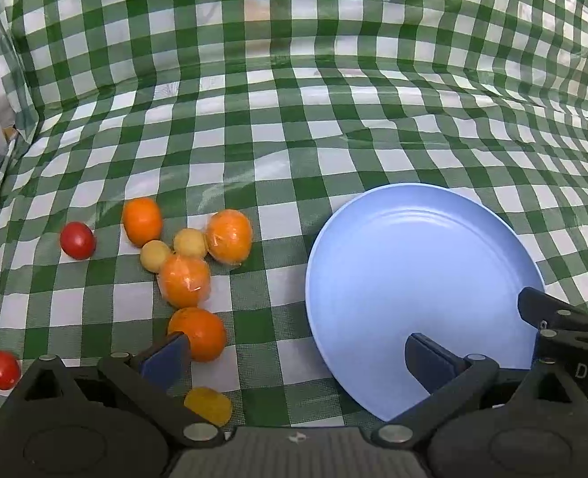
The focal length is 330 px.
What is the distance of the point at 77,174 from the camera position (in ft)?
1.000

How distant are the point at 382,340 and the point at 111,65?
1.679 feet

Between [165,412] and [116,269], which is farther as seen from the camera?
[116,269]

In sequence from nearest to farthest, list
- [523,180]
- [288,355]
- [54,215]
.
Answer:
1. [288,355]
2. [54,215]
3. [523,180]

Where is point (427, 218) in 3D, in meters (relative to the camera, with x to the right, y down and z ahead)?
(0.120, -0.019, 0.279)

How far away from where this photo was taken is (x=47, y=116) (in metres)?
0.372

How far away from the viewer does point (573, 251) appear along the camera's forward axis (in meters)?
0.282

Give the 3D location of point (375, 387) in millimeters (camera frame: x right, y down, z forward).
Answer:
(55, 98, 200)

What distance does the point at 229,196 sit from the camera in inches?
11.60

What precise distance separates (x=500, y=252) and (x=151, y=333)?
304 mm

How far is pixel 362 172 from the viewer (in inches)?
12.57

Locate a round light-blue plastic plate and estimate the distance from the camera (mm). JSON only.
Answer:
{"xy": [398, 270], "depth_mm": 258}

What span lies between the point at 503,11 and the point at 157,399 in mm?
574

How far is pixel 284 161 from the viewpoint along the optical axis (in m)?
0.320

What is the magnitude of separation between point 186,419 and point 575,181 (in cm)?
55.6

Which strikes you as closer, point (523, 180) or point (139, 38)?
point (523, 180)

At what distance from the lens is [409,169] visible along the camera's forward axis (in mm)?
326

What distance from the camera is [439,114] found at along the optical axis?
0.385 metres
